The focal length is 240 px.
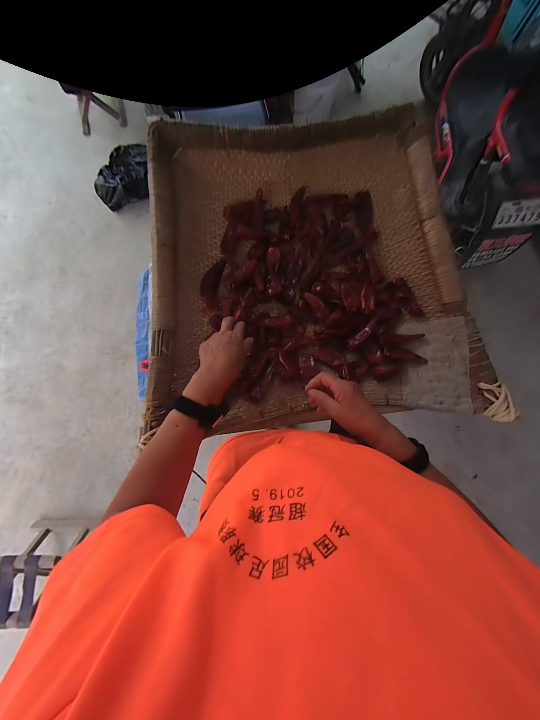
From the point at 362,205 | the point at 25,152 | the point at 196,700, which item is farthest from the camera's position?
the point at 25,152

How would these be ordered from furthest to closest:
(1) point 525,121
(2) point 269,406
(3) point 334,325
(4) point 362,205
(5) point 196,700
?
(1) point 525,121, (4) point 362,205, (3) point 334,325, (2) point 269,406, (5) point 196,700

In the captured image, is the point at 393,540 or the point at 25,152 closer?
the point at 393,540

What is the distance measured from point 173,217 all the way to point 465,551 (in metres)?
0.625

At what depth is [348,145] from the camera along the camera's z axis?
54.1 cm

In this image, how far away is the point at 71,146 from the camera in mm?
1509

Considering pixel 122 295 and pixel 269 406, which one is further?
pixel 122 295

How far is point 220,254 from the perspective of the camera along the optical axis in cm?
56.2

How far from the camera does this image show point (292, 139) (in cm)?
49.8

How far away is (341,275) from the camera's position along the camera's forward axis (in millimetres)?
546

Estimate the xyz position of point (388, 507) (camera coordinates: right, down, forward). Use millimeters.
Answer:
(98, 122, 200)

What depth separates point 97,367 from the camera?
1235 millimetres

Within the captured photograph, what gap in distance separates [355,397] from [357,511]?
0.198 m

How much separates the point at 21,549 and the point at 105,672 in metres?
1.505

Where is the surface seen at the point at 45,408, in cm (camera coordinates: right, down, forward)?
(-109.4, 23.5, 117.4)

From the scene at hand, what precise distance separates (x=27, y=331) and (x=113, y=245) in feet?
2.111

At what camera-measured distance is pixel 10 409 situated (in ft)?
3.835

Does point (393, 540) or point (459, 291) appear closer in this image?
point (393, 540)

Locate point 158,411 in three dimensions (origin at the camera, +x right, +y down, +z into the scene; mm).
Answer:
(-191, 88, 415)

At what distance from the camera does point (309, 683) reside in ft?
0.352

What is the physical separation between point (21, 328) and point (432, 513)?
182.5 cm

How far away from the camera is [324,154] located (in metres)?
0.548

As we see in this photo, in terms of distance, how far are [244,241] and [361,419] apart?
46.9 cm
